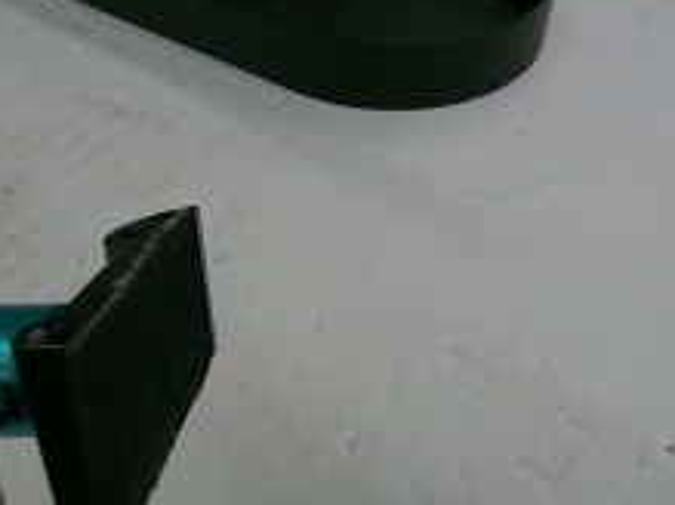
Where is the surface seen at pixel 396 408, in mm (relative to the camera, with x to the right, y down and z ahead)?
(16, 43, 182)

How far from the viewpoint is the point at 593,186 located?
9.53 inches

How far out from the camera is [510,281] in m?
0.21

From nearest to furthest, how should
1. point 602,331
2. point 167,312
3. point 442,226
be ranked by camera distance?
point 167,312 < point 602,331 < point 442,226

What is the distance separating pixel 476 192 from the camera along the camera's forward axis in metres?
0.24

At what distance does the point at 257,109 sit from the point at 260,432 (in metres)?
0.15

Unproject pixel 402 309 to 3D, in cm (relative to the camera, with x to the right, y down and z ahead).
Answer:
(2.0, 1.8, 20.5)

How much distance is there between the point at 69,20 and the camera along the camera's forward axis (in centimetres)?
33.1

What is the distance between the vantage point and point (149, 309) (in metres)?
0.09

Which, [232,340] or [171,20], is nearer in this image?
[232,340]

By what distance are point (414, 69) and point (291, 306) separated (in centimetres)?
11.3

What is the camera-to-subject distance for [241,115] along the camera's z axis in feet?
0.91

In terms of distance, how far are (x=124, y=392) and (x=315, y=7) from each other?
11.29 inches

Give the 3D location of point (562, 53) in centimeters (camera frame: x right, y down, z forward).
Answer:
(10.4, -9.1, 30.4)

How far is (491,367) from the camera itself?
0.19 meters

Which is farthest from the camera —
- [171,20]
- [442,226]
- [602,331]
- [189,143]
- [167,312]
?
[171,20]

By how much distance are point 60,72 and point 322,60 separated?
116 millimetres

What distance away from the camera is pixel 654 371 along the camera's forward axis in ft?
0.61

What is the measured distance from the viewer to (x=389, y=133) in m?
0.27

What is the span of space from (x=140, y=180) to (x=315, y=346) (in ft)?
0.33

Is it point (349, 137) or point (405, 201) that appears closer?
point (405, 201)

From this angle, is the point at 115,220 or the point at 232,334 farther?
the point at 115,220

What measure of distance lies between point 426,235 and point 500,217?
0.03 m
